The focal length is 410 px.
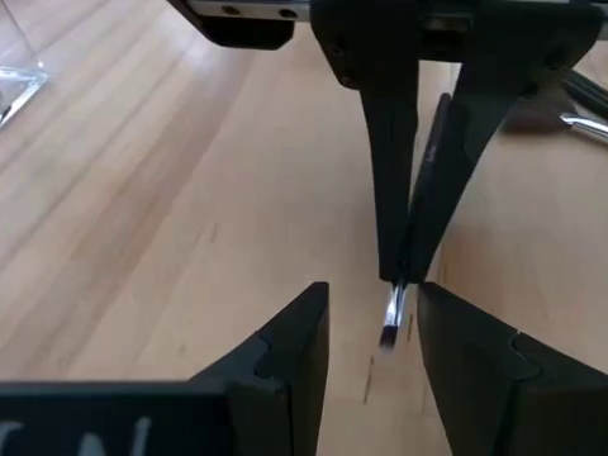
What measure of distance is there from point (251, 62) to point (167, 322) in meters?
0.166

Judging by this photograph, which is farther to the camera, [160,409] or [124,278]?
[124,278]

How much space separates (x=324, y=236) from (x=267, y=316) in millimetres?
38

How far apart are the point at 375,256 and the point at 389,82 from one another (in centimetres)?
6.1

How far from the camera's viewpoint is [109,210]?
0.576 feet

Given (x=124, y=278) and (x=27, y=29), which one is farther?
(x=27, y=29)

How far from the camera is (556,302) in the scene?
0.426 feet

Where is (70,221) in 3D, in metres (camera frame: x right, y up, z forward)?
(-0.094, 0.003, 0.174)

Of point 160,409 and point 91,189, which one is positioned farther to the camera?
point 91,189

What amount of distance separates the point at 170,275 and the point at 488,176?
5.25 inches

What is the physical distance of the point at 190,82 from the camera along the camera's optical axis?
23.4 cm

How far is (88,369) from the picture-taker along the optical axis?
132 millimetres

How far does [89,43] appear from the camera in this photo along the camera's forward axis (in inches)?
10.82

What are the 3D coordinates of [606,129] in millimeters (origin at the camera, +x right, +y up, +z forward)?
(137, 44, 174)

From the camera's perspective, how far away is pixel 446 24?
0.109 metres

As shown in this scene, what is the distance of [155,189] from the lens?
18.1 cm

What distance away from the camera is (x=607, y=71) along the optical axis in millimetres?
211

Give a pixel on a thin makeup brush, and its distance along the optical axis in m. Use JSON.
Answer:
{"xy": [393, 310], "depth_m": 0.126}
